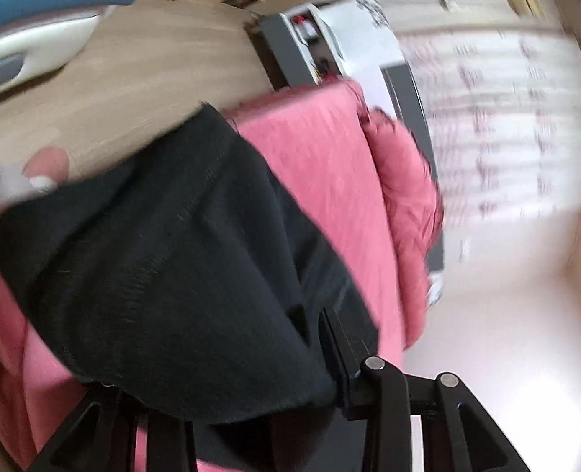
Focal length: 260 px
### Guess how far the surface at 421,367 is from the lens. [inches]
approx. 74.3 in

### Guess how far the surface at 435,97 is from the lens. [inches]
approx. 54.9 in

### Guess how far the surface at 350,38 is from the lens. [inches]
approx. 51.3 in

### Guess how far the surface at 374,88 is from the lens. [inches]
approx. 57.3 in

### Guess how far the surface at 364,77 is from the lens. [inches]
approx. 56.4 in

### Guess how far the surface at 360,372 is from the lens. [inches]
approx. 2.9 in

